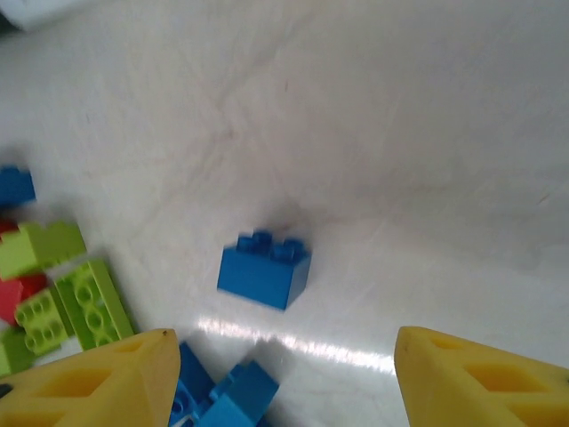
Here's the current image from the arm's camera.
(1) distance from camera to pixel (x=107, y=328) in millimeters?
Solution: 198
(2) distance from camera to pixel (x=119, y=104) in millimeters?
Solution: 197
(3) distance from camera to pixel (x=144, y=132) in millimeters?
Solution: 193
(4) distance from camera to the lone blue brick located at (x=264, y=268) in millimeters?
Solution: 142
